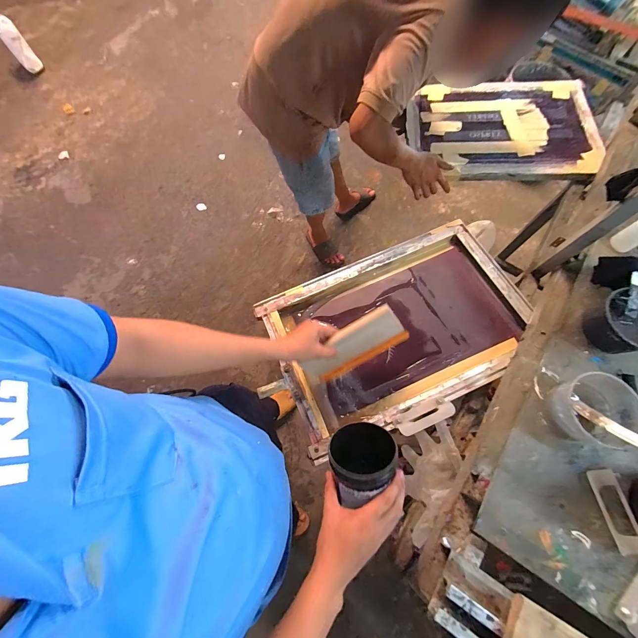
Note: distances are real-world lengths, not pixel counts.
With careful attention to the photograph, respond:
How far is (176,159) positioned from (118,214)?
46.6 cm

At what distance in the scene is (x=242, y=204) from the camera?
5.642 ft

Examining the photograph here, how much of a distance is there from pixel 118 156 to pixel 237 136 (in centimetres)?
67.7

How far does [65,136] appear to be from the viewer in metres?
1.755

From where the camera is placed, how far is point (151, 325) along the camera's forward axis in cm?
42.8

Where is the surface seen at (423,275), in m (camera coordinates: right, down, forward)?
(0.266, -0.111, 0.785)

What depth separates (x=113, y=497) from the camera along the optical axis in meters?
0.217

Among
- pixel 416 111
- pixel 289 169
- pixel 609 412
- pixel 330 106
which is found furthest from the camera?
pixel 289 169

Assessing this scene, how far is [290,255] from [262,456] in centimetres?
139.4

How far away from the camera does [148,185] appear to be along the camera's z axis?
5.665 feet

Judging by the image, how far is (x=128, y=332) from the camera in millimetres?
409

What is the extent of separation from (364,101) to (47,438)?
0.768 meters

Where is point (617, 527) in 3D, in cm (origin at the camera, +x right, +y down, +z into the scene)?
(46.0, 32.1, 47.5)

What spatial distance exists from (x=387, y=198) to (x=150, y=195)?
1323 mm

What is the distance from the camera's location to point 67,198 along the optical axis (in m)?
1.644

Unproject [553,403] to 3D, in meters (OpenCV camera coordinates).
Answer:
(0.398, 0.143, 0.523)

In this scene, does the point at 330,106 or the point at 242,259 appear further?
the point at 242,259

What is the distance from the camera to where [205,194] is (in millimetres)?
1731

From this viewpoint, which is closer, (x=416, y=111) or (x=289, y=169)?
(x=416, y=111)

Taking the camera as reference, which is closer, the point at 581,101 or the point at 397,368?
the point at 397,368

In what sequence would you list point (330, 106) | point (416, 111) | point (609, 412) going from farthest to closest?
1. point (416, 111)
2. point (330, 106)
3. point (609, 412)

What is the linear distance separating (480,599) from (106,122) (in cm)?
253.0

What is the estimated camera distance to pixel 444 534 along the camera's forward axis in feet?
1.720
